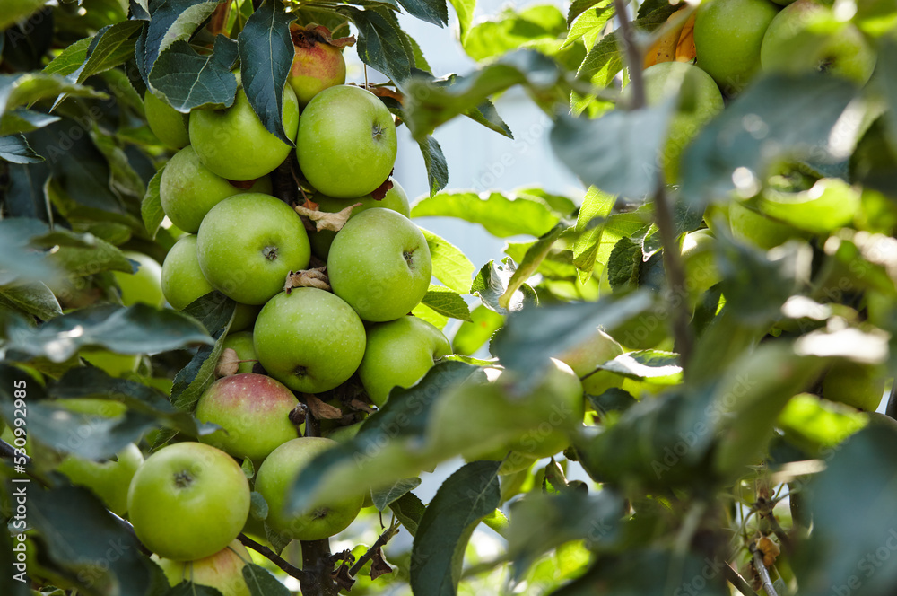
From where the picture was taken, the green leaf @ (767, 135) is about 18.6 inches away.
The physical width of the twig @ (274, 557) comes out to 0.2 inches.
The green apple @ (188, 501) measures 2.6 inches across.
Measured point to point, the green apple @ (188, 501) and the green leaf @ (767, 135) are 13.7 inches apart.
